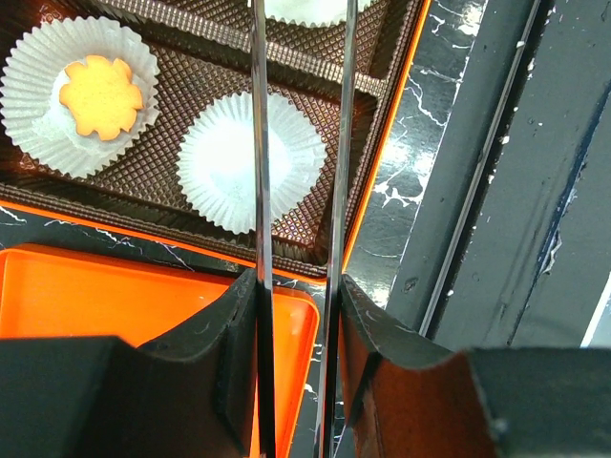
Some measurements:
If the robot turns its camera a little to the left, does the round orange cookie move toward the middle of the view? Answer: Yes
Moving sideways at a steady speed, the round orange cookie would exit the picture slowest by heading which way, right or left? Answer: Right
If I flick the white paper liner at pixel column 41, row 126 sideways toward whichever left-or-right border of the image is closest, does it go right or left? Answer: Left
